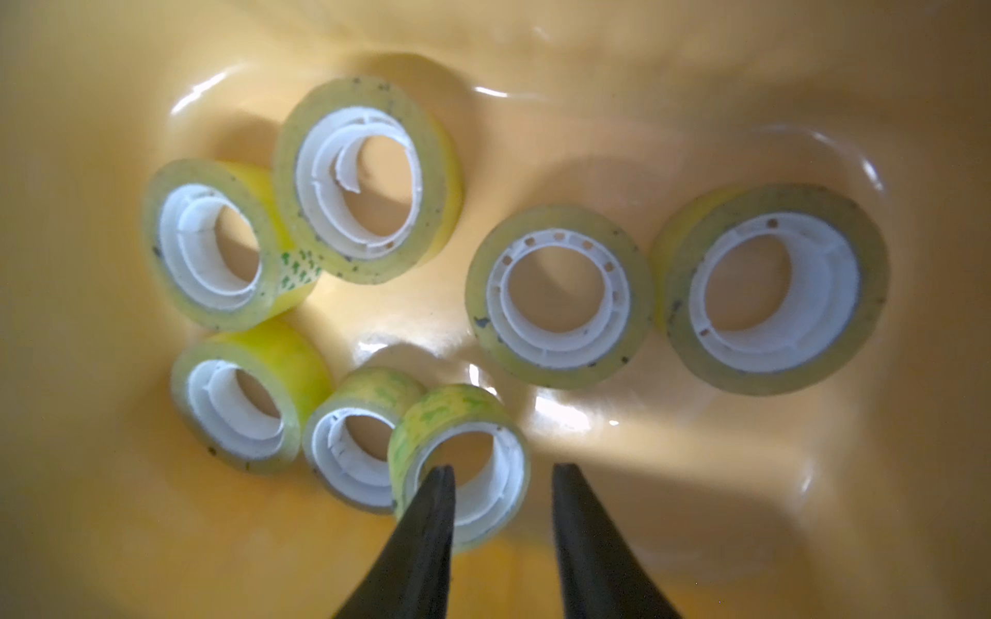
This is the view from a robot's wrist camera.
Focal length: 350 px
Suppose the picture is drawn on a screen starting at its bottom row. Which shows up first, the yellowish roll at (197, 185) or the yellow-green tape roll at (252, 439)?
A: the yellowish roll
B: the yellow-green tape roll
B
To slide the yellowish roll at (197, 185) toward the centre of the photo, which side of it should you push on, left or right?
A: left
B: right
A
